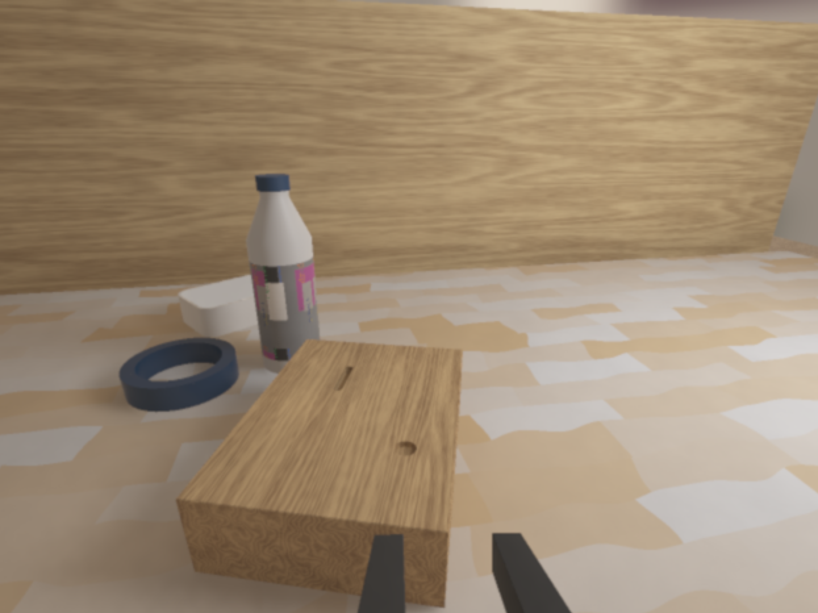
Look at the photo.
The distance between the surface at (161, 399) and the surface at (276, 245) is 166 mm.
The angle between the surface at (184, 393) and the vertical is 0 deg.
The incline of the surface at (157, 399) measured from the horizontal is 90 deg.
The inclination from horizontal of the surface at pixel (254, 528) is 90 deg.
